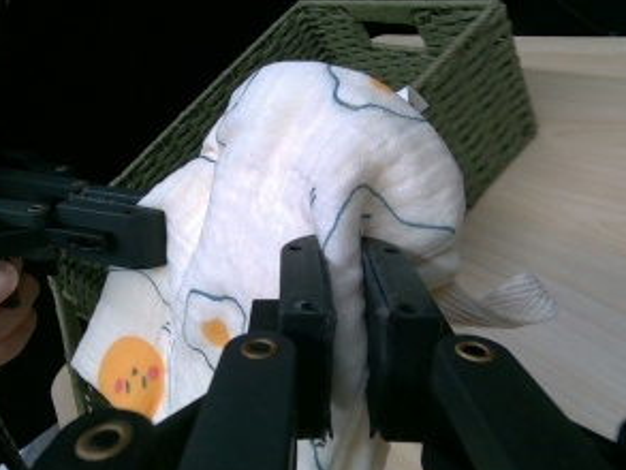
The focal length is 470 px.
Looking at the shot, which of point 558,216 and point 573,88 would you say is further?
point 573,88

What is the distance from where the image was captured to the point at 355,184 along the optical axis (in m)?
0.091

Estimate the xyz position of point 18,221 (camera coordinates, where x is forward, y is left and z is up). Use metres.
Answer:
(0.161, 0.106, 0.005)

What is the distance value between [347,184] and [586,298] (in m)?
0.259

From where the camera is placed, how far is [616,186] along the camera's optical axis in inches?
12.72

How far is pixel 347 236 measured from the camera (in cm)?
8.9

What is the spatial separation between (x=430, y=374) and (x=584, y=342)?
24.5cm

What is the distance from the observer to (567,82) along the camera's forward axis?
1.330 feet

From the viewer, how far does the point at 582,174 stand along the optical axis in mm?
343

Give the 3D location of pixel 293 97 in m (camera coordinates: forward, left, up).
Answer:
(0.100, 0.004, 0.030)

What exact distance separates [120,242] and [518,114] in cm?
31.5

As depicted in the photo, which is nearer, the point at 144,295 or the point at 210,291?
the point at 210,291

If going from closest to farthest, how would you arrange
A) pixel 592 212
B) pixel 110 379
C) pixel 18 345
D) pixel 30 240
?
pixel 30 240, pixel 110 379, pixel 18 345, pixel 592 212

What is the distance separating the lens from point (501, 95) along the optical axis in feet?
1.134

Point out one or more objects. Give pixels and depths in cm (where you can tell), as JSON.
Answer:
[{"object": "cloth", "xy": [321, 184]}, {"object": "woven basket", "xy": [396, 48], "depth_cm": 44.0}]

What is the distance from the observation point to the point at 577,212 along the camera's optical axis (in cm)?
32.6

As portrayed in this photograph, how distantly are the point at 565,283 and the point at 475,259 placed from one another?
2.41 inches

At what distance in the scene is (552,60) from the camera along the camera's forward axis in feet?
1.412
